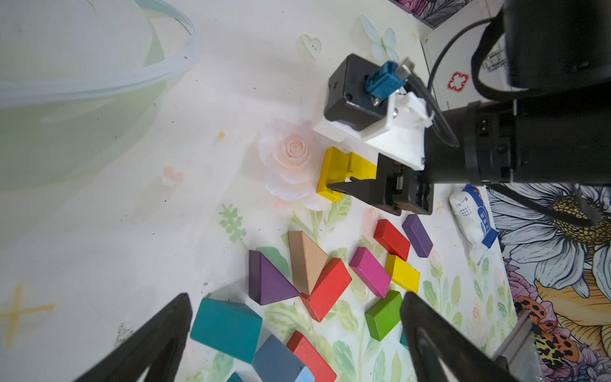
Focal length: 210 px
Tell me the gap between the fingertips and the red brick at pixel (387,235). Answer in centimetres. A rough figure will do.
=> 24 centimeters
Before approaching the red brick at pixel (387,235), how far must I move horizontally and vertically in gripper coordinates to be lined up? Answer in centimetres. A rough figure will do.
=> 13 centimeters to the right, 11 centimeters down
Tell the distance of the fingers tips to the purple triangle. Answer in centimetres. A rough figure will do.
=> 10 centimeters
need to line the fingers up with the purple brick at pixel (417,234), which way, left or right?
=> right
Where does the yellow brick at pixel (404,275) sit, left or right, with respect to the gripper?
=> right
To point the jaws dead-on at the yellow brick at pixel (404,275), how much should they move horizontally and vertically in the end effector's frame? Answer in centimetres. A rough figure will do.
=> 15 centimeters to the right, 16 centimeters down
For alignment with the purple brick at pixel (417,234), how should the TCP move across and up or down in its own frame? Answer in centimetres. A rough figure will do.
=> 19 centimeters to the right, 13 centimeters down
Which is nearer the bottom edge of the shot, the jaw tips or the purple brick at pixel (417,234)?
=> the jaw tips
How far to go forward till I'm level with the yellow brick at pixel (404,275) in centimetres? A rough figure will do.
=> 16 centimeters
